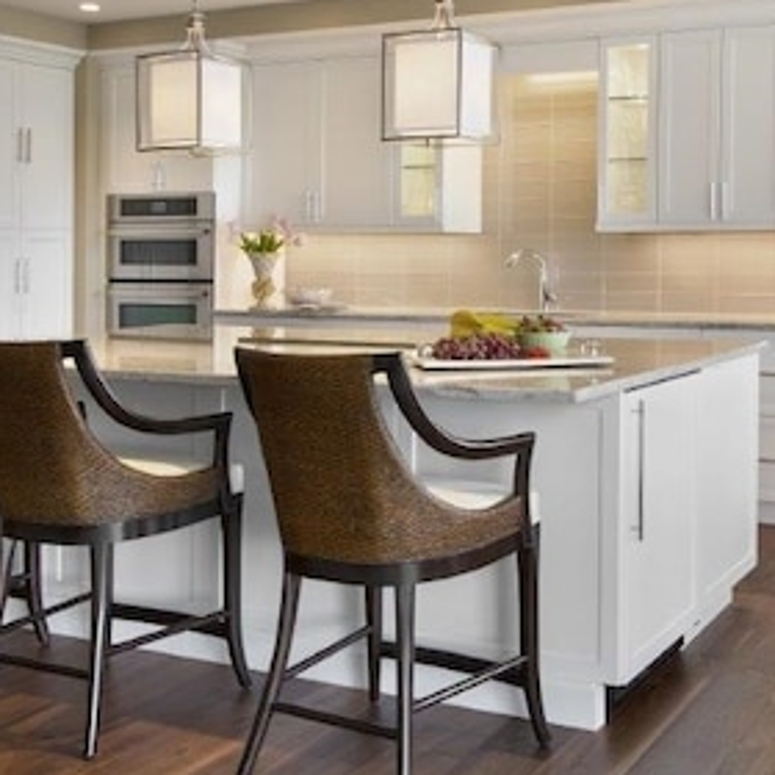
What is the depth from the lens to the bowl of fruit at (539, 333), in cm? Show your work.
Edges: (516, 336), (570, 336)
Actual size parallel to the image plane ≈ 14.6 cm
Size in the image = 570 - 516 = 54 px
Focal length ≈ 1290 px
Depth = focal length * actual size / size in the image = 1290 * 14.6 / 54 = 348.8 cm
